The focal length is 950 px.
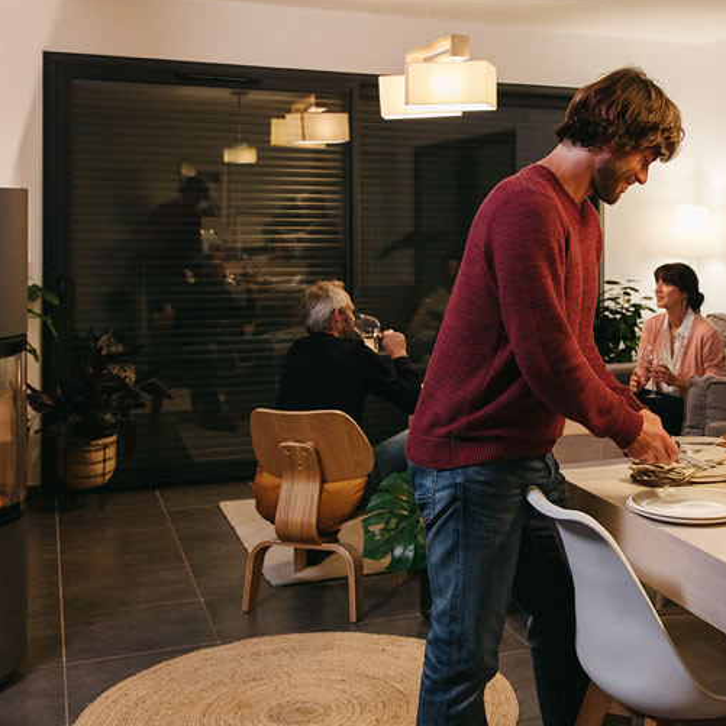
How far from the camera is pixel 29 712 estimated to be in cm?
261

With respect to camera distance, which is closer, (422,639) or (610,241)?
(422,639)

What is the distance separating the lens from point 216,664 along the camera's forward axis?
2937mm

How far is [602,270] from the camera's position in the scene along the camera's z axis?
6461mm

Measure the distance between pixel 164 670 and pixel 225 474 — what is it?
2641 mm

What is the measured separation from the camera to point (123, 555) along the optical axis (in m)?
4.07

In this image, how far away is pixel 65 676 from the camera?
2.85 metres

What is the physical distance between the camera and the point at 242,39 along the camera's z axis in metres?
5.36

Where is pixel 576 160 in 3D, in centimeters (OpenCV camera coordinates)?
(40, -38, 178)

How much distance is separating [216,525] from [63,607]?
120cm

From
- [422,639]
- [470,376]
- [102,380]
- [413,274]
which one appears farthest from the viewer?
[413,274]

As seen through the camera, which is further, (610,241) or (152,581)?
(610,241)

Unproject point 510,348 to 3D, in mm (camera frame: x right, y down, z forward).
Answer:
(261, -26, 1684)

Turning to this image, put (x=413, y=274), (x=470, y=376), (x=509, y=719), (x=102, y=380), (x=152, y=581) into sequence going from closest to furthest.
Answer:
(x=470, y=376)
(x=509, y=719)
(x=152, y=581)
(x=102, y=380)
(x=413, y=274)

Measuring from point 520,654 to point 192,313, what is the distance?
10.1ft

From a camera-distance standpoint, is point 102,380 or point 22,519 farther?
point 102,380

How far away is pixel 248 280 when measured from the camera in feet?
18.1

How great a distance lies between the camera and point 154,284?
17.5ft

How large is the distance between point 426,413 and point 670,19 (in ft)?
16.1

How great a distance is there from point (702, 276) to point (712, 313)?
1.27ft

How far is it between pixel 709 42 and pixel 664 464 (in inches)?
217

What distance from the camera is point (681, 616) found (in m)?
1.92

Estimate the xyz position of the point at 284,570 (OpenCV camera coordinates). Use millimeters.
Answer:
(-314, 830, 3805)
